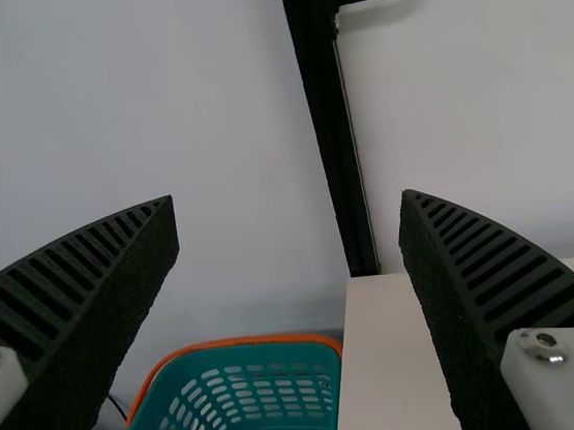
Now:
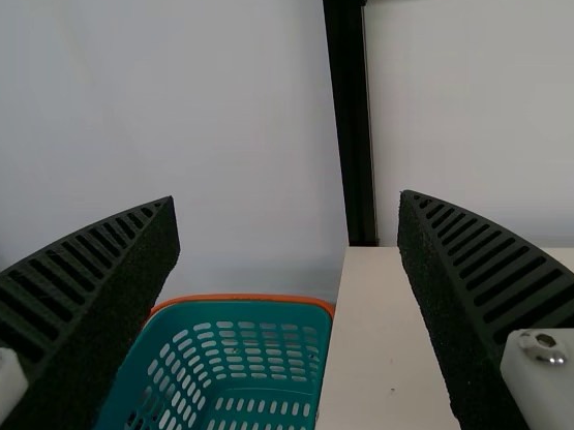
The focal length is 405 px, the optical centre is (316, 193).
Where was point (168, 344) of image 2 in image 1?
[176, 398]
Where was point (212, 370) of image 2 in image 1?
[226, 415]
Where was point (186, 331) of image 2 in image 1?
[194, 380]
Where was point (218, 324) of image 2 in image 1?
[226, 369]
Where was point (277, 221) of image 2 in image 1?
[275, 256]
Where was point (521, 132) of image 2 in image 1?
[512, 144]
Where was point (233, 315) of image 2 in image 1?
[240, 360]
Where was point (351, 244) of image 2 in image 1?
[352, 275]
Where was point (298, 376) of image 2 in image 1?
[314, 412]
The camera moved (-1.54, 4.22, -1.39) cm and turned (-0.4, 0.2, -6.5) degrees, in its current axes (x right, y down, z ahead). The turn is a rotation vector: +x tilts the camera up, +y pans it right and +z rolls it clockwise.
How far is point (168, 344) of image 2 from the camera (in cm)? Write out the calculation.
Match in image 1: (176, 398)
Lens distortion: small
With the camera's turn undone = (176, 398) rotated by (0.4, -0.2, 6.5) degrees = (153, 378)
Shift in y = 378 - 344 = 34 px
Pixels from centre = 378 - 193 = 185 px
Depth = (focal length × move down - pixels from centre × move ahead) / shift = (405 × 4.22 - 185 × (-1.39)) / 34 = (1709.1 - (-257.15)) / 34 = 1966.25 / 34 = 57.8 cm
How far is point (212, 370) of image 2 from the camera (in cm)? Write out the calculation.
Match in image 1: (226, 415)
Lens distortion: small
With the camera's turn undone = (226, 415) rotated by (0.4, -0.2, 6.5) degrees = (201, 400)
Shift in y = 400 - 370 = 30 px
Pixels from centre = 400 - 193 = 207 px
Depth = (focal length × move down - pixels from centre × move ahead) / shift = (405 × 4.22 - 207 × (-1.39)) / 30 = (1709.1 - (-287.73)) / 30 = 1996.83 / 30 = 66.6 cm
